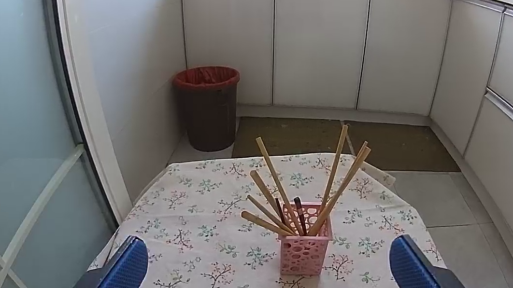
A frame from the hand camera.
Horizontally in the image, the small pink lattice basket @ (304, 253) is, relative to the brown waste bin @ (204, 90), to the right.
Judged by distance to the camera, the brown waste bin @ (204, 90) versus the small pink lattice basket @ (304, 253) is farther.
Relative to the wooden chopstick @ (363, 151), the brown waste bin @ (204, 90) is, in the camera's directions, 0.38 m left, 0.24 m up and 0.64 m forward.
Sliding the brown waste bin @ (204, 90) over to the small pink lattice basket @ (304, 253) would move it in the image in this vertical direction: down.
